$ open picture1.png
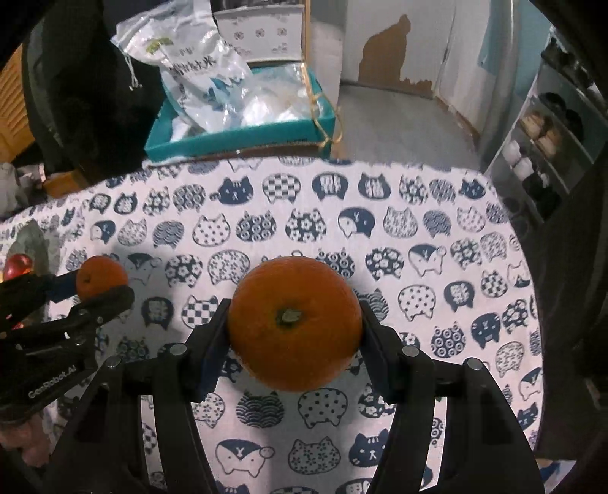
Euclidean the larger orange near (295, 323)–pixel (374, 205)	7.8in
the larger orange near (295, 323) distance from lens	3.2in
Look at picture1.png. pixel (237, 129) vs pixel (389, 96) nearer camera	pixel (237, 129)
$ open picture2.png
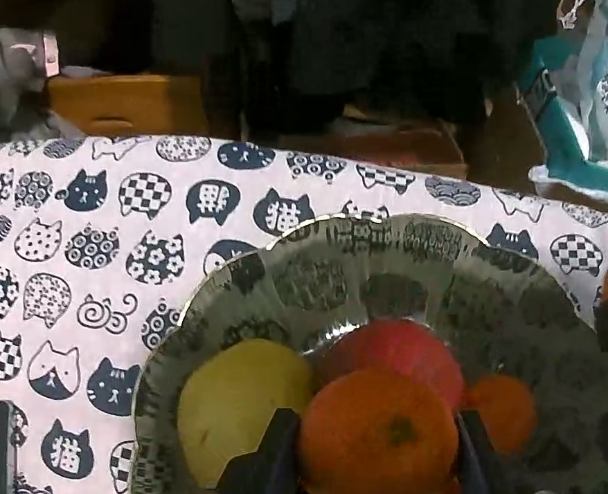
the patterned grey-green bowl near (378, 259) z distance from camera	10.4in
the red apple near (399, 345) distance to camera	6.7in
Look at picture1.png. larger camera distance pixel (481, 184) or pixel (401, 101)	pixel (401, 101)
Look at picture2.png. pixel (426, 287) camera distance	10.0in
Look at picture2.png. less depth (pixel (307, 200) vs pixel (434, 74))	pixel (307, 200)
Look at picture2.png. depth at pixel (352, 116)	28.9in
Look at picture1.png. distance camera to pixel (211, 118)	15.1in
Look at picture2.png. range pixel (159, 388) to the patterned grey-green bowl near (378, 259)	6.0in
